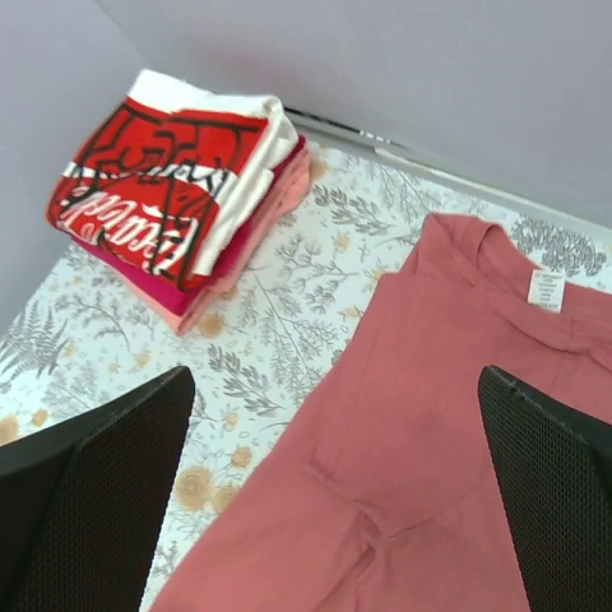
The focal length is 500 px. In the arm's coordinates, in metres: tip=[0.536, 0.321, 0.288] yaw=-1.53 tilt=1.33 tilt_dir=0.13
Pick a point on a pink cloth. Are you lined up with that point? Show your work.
Pink cloth: pixel (371, 510)
Going straight down, the gripper lands at: (468, 481)
Error right in the picture ≈ -0.078 m
Error up in the picture ≈ -0.018 m
Picture right, in the arm's axes = (cos(yaw), sin(yaw)) = (cos(-1.53), sin(-1.53)) = (0.041, -0.999)
Picture up, in the arm's axes = (-sin(yaw), cos(yaw)) = (0.999, 0.041)
Move = error right * picture right + error up * picture up = -0.078 * (0.041, -0.999) + (-0.018) * (0.999, 0.041) = (-0.021, 0.077) m
New position = tip + move = (0.536, 0.321) + (-0.021, 0.077) = (0.515, 0.398) m
Length of the move = sqrt((-0.021)^2 + 0.077^2) = 0.080 m
Lined up (within 0.02 m)? 0.080 >= 0.02, so no
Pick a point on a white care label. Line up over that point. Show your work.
White care label: pixel (547, 286)
Going straight down, the gripper lands at: (468, 481)
Error right in the picture ≈ 0.080 m
Error up in the picture ≈ 0.149 m
Picture right, in the arm's axes = (cos(yaw), sin(yaw)) = (cos(-1.53), sin(-1.53)) = (0.041, -0.999)
Picture up, in the arm's axes = (-sin(yaw), cos(yaw)) = (0.999, 0.041)
Move = error right * picture right + error up * picture up = 0.080 * (0.041, -0.999) + 0.149 * (0.999, 0.041) = (0.152, -0.074) m
New position = tip + move = (0.536, 0.321) + (0.152, -0.074) = (0.688, 0.247) m
Length of the move = sqrt(0.152^2 + (-0.074)^2) = 0.169 m
Already lined up (within 0.02 m)? 0.169 >= 0.02, so no
